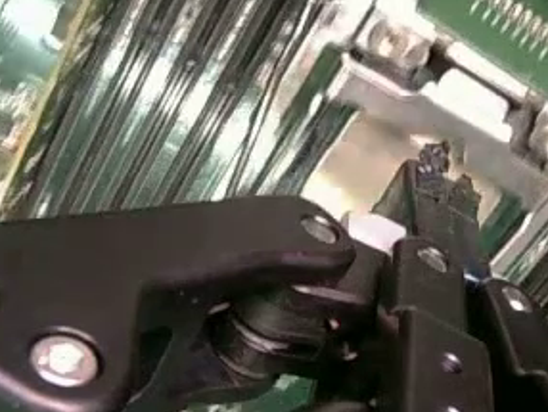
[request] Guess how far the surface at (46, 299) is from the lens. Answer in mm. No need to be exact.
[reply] Approximately 79 millimeters.
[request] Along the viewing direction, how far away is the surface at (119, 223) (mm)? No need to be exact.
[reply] The surface at (119, 223) sits about 96 millimeters away.
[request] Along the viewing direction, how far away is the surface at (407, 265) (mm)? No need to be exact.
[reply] I'd estimate 118 millimeters.
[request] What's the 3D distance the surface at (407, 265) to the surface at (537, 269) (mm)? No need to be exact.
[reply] Best guess: 90 millimeters.
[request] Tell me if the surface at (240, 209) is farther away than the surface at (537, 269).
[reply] no
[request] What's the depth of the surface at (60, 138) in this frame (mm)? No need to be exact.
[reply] 185 millimeters or so.
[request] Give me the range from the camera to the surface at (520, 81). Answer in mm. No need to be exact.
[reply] 172 millimeters or so.
